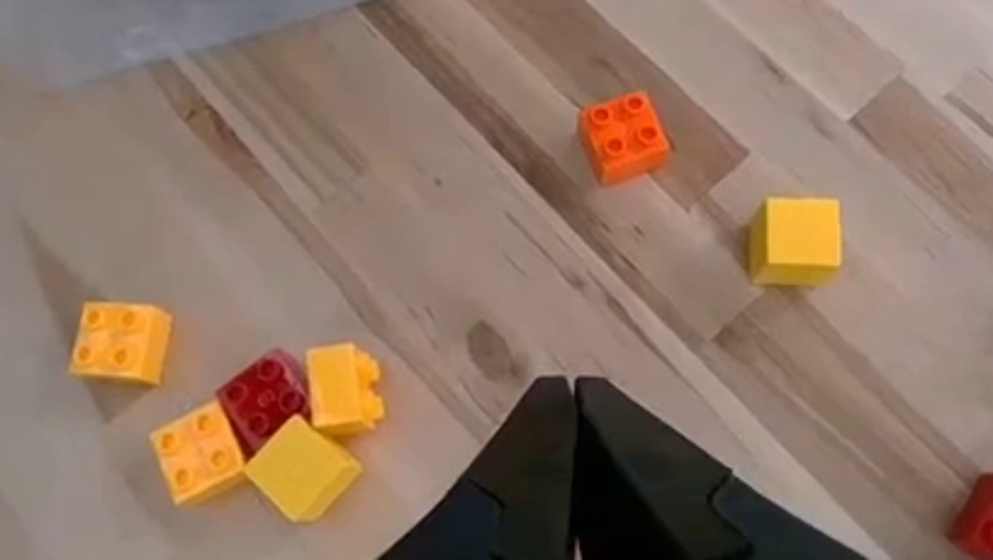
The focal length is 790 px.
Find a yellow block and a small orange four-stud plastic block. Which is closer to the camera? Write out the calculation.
Yellow block: pixel (303, 468), depth ~ 30.6 cm
Small orange four-stud plastic block: pixel (626, 142), depth ~ 35.4 cm
Compare the depths: 30.6 < 35.4
Closer to the camera: yellow block
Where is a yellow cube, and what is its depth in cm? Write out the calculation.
Position in the image: (794, 232)
Endpoints: (750, 241), (840, 241)
Apparent size = 840 - 750 = 90 px
Actual size ~ 3.5 cm
Distance from the camera = focal length * actual size / apparent size = 790 * 3.5 / 90 = 30.7 cm
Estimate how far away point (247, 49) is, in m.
0.401
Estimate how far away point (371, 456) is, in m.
0.336
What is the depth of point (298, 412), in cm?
32.2
